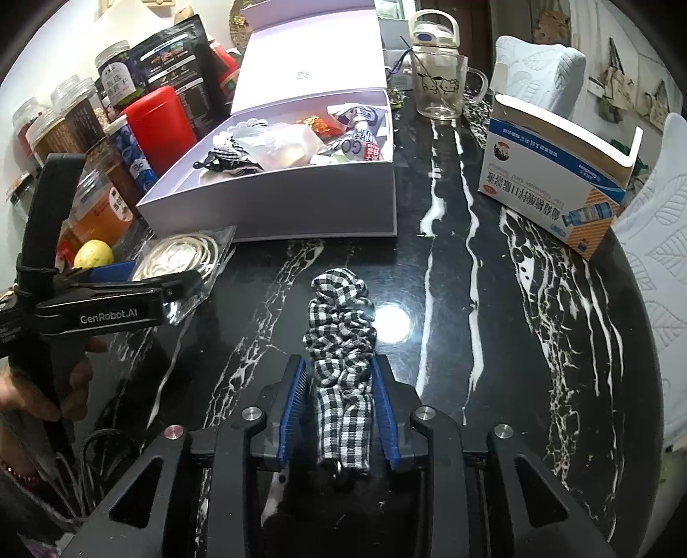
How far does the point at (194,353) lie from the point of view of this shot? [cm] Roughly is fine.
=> 15
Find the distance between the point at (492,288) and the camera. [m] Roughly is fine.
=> 0.14
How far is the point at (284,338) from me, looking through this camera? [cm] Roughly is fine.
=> 15
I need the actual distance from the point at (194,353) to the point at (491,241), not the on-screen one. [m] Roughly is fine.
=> 0.22
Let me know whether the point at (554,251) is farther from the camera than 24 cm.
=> nope
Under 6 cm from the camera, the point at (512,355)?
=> nope
